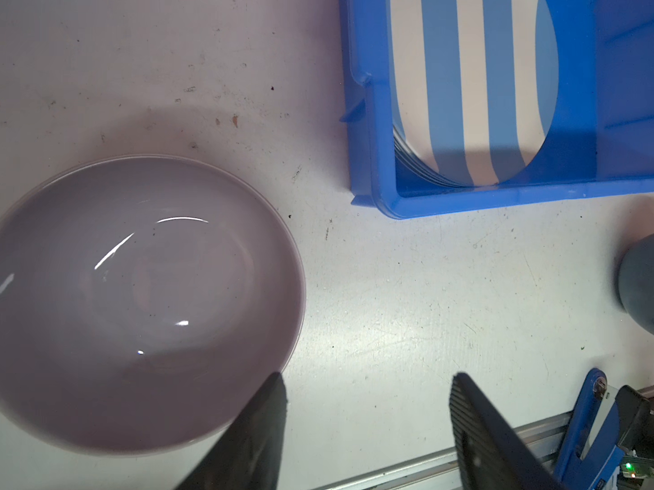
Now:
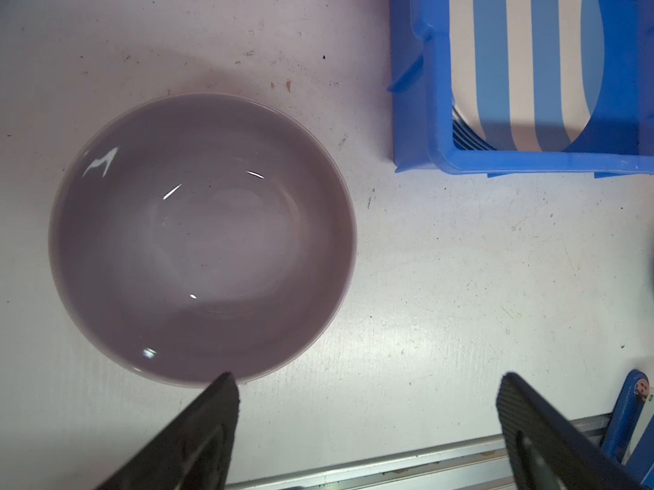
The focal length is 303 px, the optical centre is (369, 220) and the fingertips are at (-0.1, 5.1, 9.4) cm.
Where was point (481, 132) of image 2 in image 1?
[434, 164]
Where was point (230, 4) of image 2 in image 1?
[165, 37]
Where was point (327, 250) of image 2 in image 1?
[279, 294]
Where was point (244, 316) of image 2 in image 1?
[196, 365]
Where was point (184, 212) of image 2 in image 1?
[128, 263]
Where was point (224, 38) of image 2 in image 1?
[161, 74]
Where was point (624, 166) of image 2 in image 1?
[572, 196]
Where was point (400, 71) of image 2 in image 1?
[350, 105]
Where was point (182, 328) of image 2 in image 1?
[127, 388]
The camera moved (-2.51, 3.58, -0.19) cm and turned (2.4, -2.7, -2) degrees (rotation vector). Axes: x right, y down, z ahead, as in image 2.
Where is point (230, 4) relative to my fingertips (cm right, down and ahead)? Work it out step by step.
In image 1: (165, 37)
Lens distortion: small
With the camera's turn undone = (165, 37) rotated by (-2.4, 2.7, 2) degrees = (195, 52)
Disparity in y = 52 - 4 = 48 px
Pixels from centre = 52 - 220 = -168 px
Depth = (focal length * move down - pixels from centre * move ahead) / disparity = (303 * 3.58 - (-168) * (-0.19)) / 48 = (1084.74 - 31.92) / 48 = 1052.82 / 48 = 21.9 cm
Right of the camera ~ -10.1 cm
Down from the camera ~ -14.6 cm
Offset = (right, down, depth) - fingertips = (-10.1, -14.6, 21.9) - (-0.1, 5.1, 9.4) = (-10.0, -19.7, 12.5) cm
Between the fingers? no
